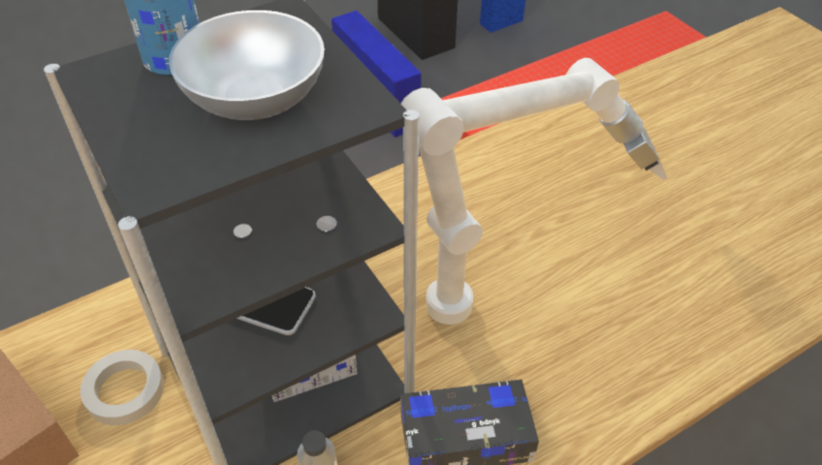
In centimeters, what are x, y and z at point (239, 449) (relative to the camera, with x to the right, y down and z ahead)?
(-24.1, 30.6, 110.3)

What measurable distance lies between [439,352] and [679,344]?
37.9cm

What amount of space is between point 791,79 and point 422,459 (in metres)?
1.22

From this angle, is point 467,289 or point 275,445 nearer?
point 275,445

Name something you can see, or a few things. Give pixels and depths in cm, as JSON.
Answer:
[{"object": "box", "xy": [469, 425], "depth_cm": 107.5}, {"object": "bowl", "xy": [247, 63], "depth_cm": 81.8}]

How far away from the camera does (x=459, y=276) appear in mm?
1200

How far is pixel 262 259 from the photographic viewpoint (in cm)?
88.0

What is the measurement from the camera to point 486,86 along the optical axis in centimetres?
211.3

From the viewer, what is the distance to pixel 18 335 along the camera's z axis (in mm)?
1246

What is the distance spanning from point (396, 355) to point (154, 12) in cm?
65.8

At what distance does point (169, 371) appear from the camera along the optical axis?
1.20 m

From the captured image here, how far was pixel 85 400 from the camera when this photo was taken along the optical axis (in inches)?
44.92

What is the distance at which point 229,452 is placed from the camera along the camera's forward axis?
3.610 feet

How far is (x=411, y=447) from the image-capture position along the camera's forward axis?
1053mm

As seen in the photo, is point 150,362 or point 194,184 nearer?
point 194,184

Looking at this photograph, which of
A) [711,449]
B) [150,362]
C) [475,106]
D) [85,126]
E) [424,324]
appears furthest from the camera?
[711,449]

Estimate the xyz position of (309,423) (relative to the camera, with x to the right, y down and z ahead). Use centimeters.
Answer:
(-14.6, 27.6, 113.1)

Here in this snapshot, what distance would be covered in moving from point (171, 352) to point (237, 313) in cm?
7.8
